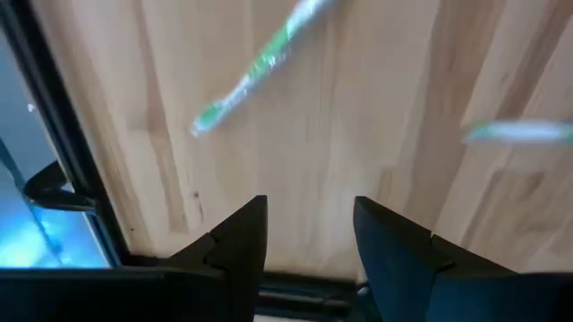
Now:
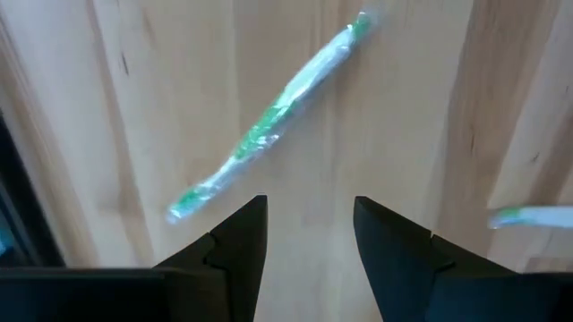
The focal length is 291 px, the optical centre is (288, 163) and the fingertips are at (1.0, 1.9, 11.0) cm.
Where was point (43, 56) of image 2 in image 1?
out of view
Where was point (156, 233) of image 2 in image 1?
[179, 147]
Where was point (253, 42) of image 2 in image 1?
out of view
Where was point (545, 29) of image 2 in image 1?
out of view
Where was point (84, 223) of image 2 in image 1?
[116, 139]
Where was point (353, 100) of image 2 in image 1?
[352, 21]
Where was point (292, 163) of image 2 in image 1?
[297, 81]
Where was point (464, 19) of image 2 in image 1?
out of view
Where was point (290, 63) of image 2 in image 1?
out of view
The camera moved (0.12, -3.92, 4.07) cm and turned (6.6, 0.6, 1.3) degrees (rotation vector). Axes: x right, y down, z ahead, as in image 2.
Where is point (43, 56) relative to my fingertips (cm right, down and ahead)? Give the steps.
Match in image 1: out of view, so can't triangulate
Estimated depth ~ 19.5 cm
Right of the camera ~ -16.7 cm
Down from the camera ~ -7.3 cm
From the fingertips = (right, down, depth) - fingertips = (-16.7, -7.3, 19.5) - (1.0, 1.9, 11.0) = (-17.7, -9.2, 8.5) cm
Between the fingers? no
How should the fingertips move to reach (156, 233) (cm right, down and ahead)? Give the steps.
Match in image 1: (179, 147)
Lens distortion: small
With the camera's turn undone = (179, 147) rotated by (-6.6, -0.6, -1.3) degrees = (175, 183)
Parallax in y = 183 - 233 = -50 px
Pixels from centre = 183 - 163 = 20 px
Depth = (focal length * move down - pixels from centre * move ahead) / parallax = (291 * (-3.92) - 20 * 4.07) / (-50) = (-1140.72 - 81.4) / (-50) = -1222.12 / (-50) = 24.4 cm
Right of the camera = (x - centre x) * depth / focal length = (156 - 288) * 24.4 / 291 = -11.1 cm
Down from the camera = (y - centre y) * depth / focal length = (233 - 163) * 24.4 / 291 = 5.9 cm
From the fingertips = (right, down, depth) - fingertips = (-11.1, 5.9, 24.4) - (1.0, 1.9, 11.0) = (-12.1, 4.0, 13.4) cm
Between the fingers? no
